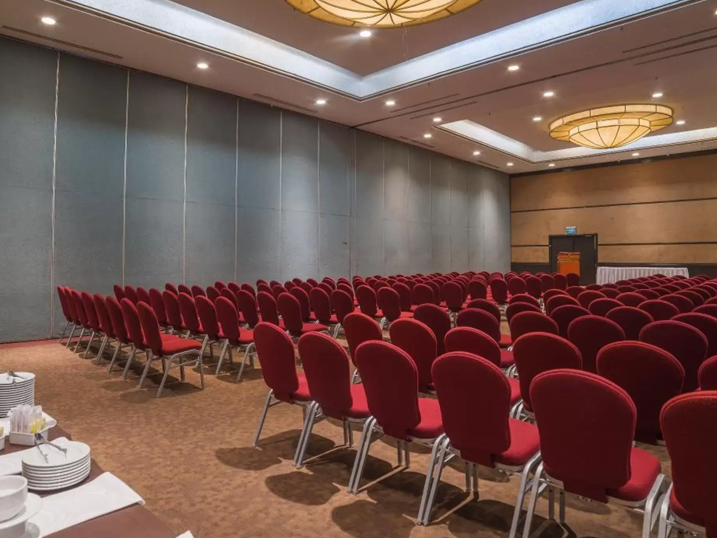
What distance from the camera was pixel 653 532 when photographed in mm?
2901

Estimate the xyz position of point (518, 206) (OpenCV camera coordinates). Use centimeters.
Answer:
(620, -249, 2073)

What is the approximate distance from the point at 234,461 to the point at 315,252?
30.6 ft

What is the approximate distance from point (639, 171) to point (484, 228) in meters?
5.26

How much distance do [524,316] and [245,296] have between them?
3.77 m

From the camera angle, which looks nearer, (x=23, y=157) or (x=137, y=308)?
(x=137, y=308)

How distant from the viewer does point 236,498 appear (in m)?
3.06

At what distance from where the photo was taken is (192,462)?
139 inches

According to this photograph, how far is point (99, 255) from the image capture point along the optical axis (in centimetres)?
869

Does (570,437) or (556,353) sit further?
(556,353)

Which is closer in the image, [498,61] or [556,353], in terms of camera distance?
[556,353]

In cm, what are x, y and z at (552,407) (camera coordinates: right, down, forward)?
(83, 60, 233)

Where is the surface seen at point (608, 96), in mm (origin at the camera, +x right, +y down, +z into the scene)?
(5610, -3934, 12055)

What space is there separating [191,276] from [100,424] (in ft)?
20.2

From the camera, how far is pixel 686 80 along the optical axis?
34.9 feet

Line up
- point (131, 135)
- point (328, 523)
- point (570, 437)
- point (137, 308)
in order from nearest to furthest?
point (570, 437), point (328, 523), point (137, 308), point (131, 135)

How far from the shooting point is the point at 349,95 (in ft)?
35.8

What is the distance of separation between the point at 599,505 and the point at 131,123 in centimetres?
912

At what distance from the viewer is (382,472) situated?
11.7 ft

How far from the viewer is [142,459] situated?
11.6 feet

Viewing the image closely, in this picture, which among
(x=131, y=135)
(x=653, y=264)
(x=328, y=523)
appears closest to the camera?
(x=328, y=523)

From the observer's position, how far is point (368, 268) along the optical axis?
47.0 feet

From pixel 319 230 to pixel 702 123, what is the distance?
10.8 m
